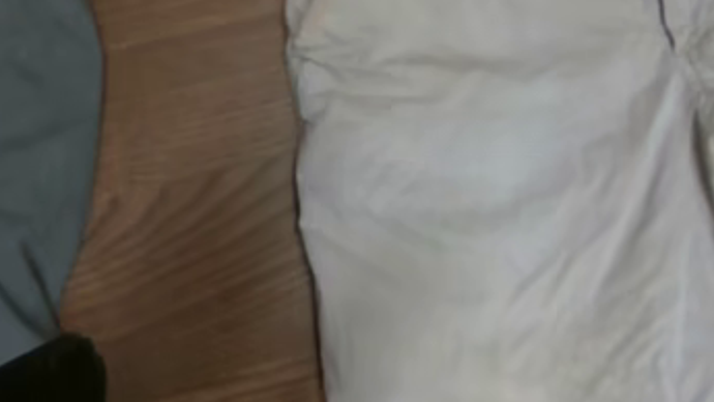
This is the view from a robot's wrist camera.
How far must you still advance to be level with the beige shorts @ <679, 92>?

36.1 cm

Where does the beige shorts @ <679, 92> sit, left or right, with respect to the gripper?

right

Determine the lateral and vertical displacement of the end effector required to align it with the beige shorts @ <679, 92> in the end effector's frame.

right by 17.4 cm, down by 10.7 cm

